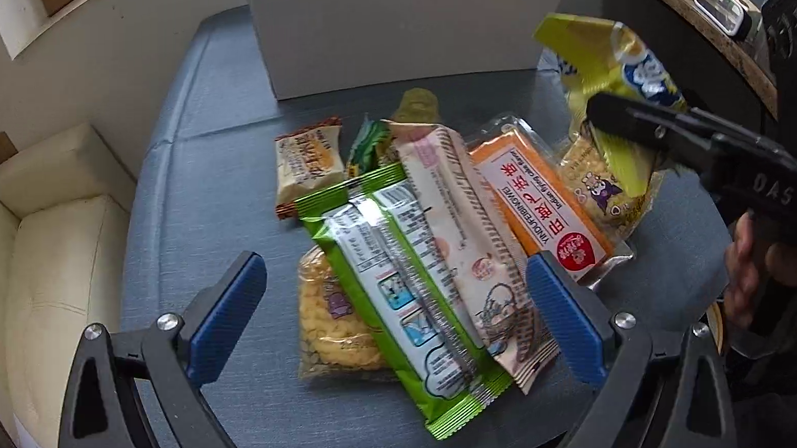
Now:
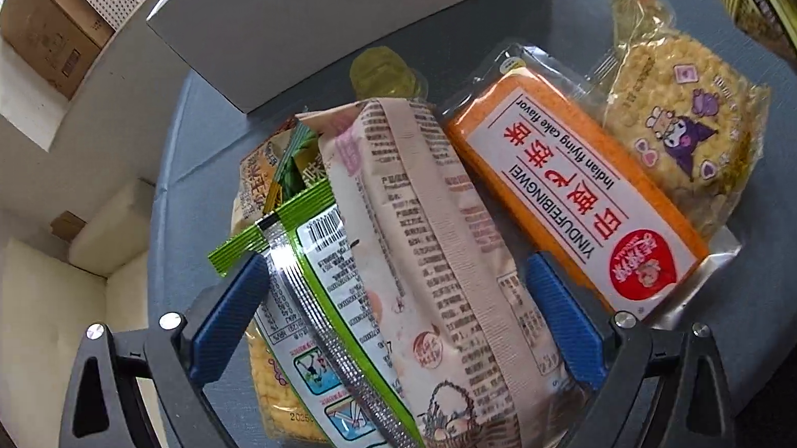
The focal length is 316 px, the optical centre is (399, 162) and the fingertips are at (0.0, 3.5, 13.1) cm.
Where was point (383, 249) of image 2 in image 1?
[451, 212]
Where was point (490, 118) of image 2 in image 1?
[492, 156]
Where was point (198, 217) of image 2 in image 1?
[219, 176]
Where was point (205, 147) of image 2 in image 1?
[226, 115]
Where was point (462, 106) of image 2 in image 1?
[472, 145]
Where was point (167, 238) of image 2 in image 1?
[169, 188]
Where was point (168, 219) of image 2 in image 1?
[172, 171]
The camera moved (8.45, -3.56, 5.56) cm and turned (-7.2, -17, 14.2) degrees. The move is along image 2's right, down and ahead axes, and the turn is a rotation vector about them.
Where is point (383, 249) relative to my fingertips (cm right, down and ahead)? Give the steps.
Match in image 1: (451, 212)
Lens distortion: small
With the camera's turn undone = (451, 212) rotated by (7.2, 17, -14.2) degrees = (561, 147)
Shift in x = 561 − 383 = 178 px
Pixels from centre = 561 − 399 = 162 px
Depth = (focal length × move right − pixels from centre × move ahead) ÷ shift = (316 × 8.45 − 162 × 5.56) ÷ 178 = (2670.2 − 900.72) ÷ 178 = 1769.48 ÷ 178 = 9.9 cm
Right of the camera = (x − centre x) × depth ÷ focal length = (383 − 399) × 9.9 ÷ 316 = -0.5 cm
Down from the camera = (y − centre y) × depth ÷ focal length = (249 − 162) × 9.9 ÷ 316 = 2.7 cm
Offset = (right, down, depth) − fingertips = (-0.5, 2.7, 9.9) − (0.0, 3.5, 13.1) = (-0.5, -0.8, -3.2) cm
Is that point where the fingertips would close? maybe
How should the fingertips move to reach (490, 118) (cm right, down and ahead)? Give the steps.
Match in image 1: (492, 156)
Lens distortion: small
With the camera's turn undone = (492, 156) rotated by (7.2, 17, -14.2) degrees = (598, 73)
Shift in x = 598 − 490 = 108 px
Pixels from centre = 598 − 399 = 199 px
Depth = (focal length × move right − pixels from centre × move ahead) ÷ shift = (316 × 8.45 − 199 × 5.56) ÷ 108 = (2670.2 − 1106.44) ÷ 108 = 1563.76 ÷ 108 = 14.5 cm
Right of the camera ≈ 4.3 cm
Down from the camera ≈ -2.1 cm
Offset = (right, down, depth) − fingertips = (4.3, -2.1, 14.5) − (0.0, 3.5, 13.1) = (4.3, -5.6, 1.4) cm
Is that point where the fingertips would close? no
